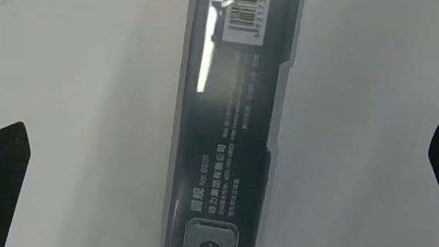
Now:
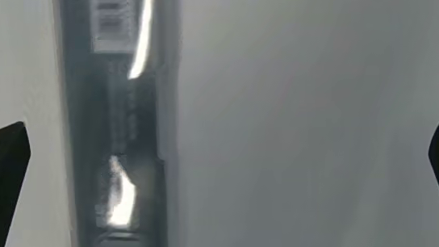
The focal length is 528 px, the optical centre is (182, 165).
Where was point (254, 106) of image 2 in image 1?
[357, 114]
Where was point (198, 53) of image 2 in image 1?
[311, 57]
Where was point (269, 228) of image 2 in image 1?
[350, 232]
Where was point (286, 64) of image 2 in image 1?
[394, 78]
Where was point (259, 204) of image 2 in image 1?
[345, 208]
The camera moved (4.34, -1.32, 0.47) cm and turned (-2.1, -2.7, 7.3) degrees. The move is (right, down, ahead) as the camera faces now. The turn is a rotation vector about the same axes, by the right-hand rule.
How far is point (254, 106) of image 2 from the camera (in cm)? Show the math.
In image 1: (357, 114)
Lens distortion: small
Corrected for the turn = (357, 114) rotated by (2.1, 2.7, -7.3) degrees = (377, 69)
Disparity in x = 377 - 254 = 123 px
Pixels from centre = 377 - 182 = 195 px
Depth = (focal length * move right - pixels from centre * move ahead) / disparity = (528 * 4.34 - 195 * 0.47) / 123 = (2291.52 - 91.65) / 123 = 2199.87 / 123 = 17.9 cm
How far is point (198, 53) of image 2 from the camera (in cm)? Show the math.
In image 1: (311, 57)
Lens distortion: small
Corrected for the turn = (311, 57) rotated by (2.1, 2.7, -7.3) degrees = (322, 18)
Disparity in x = 322 - 198 = 124 px
Pixels from centre = 322 - 182 = 140 px
Depth = (focal length * move right - pixels from centre * move ahead) / disparity = (528 * 4.34 - 140 * 0.47) / 124 = (2291.52 - 65.8) / 124 = 2225.72 / 124 = 17.9 cm
